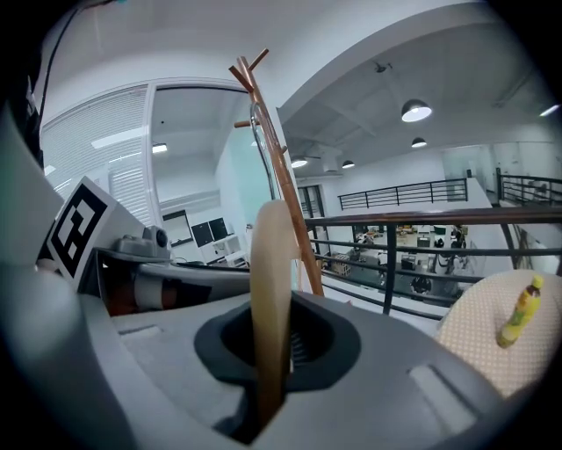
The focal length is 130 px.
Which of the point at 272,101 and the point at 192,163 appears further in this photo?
the point at 192,163

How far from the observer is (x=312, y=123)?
358.3 cm

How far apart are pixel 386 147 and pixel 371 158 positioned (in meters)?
0.828

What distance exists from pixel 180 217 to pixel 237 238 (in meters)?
2.015

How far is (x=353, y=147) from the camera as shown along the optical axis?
196.31 inches

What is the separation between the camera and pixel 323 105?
2.772 metres

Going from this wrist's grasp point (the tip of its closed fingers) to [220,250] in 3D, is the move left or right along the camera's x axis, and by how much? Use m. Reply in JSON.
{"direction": "left", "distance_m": 1.822}

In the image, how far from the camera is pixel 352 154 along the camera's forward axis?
515.4 cm

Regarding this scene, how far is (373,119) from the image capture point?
3.366 meters

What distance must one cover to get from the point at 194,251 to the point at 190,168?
8.137ft

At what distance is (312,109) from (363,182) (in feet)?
14.094

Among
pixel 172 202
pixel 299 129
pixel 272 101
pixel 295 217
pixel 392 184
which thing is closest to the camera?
pixel 295 217

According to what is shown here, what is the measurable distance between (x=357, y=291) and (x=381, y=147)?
5862mm

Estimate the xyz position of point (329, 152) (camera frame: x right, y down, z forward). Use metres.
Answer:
(1.669, -2.432, 4.120)

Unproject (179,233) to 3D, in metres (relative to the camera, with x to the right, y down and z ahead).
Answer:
(-3.002, 0.309, 3.348)

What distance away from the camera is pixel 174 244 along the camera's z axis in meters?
3.244

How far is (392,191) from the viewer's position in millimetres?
4846

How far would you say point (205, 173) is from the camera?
3.505 m

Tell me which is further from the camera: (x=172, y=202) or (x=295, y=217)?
(x=172, y=202)

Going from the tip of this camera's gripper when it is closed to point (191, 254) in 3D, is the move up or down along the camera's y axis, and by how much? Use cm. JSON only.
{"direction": "down", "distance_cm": 90.9}

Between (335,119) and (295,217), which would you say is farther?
(335,119)

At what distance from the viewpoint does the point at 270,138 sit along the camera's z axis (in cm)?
30.3

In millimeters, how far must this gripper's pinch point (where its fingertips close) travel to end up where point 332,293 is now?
1588

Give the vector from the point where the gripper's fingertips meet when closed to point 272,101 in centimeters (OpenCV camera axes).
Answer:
(-8.3, -130.8, 98.0)

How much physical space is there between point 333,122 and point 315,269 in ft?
16.334

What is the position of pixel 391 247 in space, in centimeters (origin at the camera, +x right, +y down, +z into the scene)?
(76.1, 17.0, 75.8)

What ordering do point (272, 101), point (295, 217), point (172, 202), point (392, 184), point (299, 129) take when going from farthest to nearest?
1. point (392, 184)
2. point (299, 129)
3. point (172, 202)
4. point (272, 101)
5. point (295, 217)
